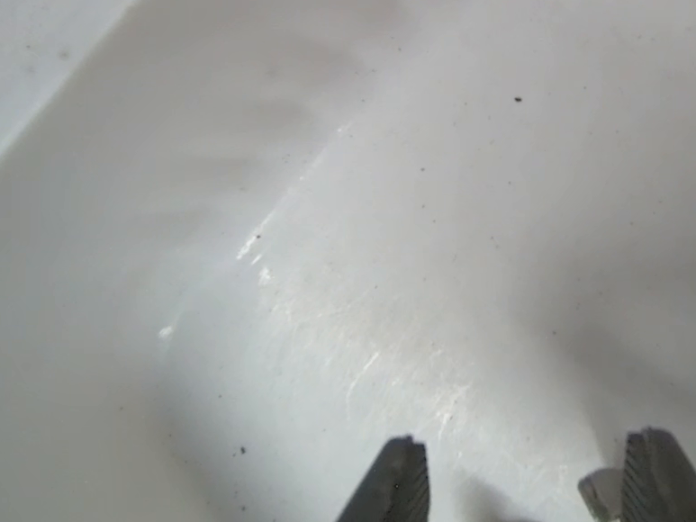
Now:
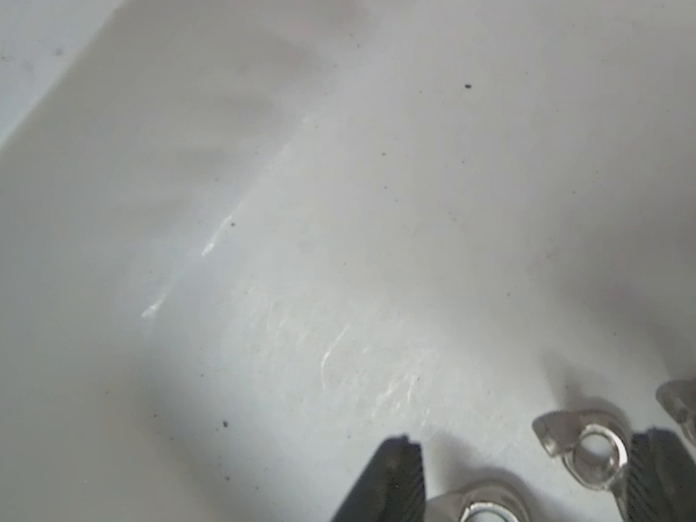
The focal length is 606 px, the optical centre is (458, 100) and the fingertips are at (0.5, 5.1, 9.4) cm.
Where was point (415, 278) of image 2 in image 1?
[454, 307]
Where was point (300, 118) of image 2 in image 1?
[334, 126]
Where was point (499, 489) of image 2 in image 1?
out of view
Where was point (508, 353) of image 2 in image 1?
[551, 397]
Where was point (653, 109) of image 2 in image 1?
out of view
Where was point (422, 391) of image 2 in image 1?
[455, 432]
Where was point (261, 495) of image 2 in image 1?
out of view
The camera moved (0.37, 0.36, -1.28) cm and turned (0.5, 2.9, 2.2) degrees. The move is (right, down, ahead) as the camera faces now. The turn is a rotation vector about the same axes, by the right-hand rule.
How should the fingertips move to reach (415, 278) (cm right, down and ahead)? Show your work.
In image 1: (454, 307)
Lens distortion: small
With the camera's turn undone = (454, 307) rotated by (-0.5, -2.9, -2.2) degrees = (431, 314)
Disparity in y = 314 - 278 = 36 px
Pixels from centre = 314 - 100 = 214 px
Depth = (focal length * move down - pixels from centre * move ahead) / disparity = (606 * 0.36 - 214 * (-1.28)) / 36 = (218.16 - (-273.92)) / 36 = 492.08 / 36 = 13.7 cm
Right of the camera ~ -1.0 cm
Down from the camera ~ 3.8 cm
From the fingertips = (right, down, depth) - fingertips = (-1.0, 3.8, 13.7) - (0.5, 5.1, 9.4) = (-1.5, -1.3, 4.3) cm
Between the fingers? no
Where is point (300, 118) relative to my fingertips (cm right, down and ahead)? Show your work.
In image 1: (334, 126)
Lens distortion: small
With the camera's turn undone = (334, 126) rotated by (-0.5, -2.9, -2.2) degrees = (303, 137)
Disparity in y = 137 - 118 = 19 px
Pixels from centre = 137 - 100 = 37 px
Depth = (focal length * move down - pixels from centre * move ahead) / disparity = (606 * 0.36 - 37 * (-1.28)) / 19 = (218.16 - (-47.36)) / 19 = 265.52 / 19 = 14.0 cm
Right of the camera = (x - centre x) * depth / focal length = (300 - 458) * 14.0 / 606 = -3.7 cm
Down from the camera = (y - centre y) * depth / focal length = (118 - 100) * 14.0 / 606 = 0.4 cm
From the fingertips = (right, down, depth) - fingertips = (-3.7, 0.4, 14.0) - (0.5, 5.1, 9.4) = (-4.2, -4.7, 4.6) cm
Between the fingers? no
